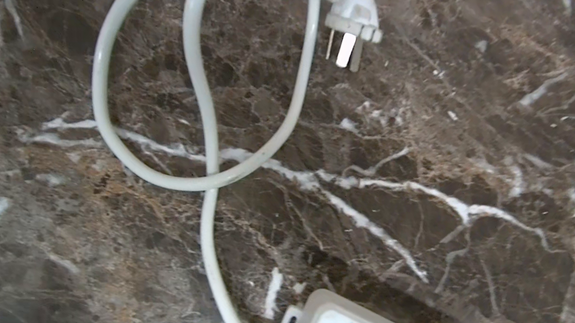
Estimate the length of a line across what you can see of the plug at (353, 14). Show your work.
Real span ≈ 2.8 cm
Edge pixels: (325, 20), (376, 10)
Apparent span = √((376 − 325)² + (20 − 10)²) = 52 px
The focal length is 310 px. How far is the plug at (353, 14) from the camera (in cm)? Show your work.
Distance from the camera = focal length × real span ÷ apparent span = 310 × 2.8 ÷ 52 = 16.7 cm
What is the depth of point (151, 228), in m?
0.170
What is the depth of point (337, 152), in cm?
18.8
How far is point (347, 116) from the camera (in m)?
0.191
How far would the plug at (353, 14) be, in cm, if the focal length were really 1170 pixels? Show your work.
Distance from the camera = focal length × real span ÷ apparent span = 1170 × 2.8 ÷ 52 = 63.0 cm
